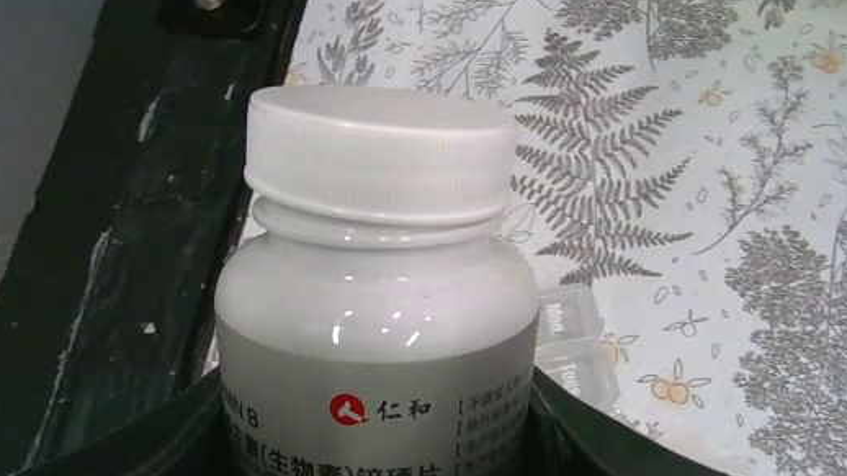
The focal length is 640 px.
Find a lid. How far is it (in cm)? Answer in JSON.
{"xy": [357, 154], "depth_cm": 7.7}
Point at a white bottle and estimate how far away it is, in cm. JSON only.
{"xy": [378, 314], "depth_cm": 8.1}
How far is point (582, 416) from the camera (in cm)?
10.0
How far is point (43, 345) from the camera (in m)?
0.343
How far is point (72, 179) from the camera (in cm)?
37.7
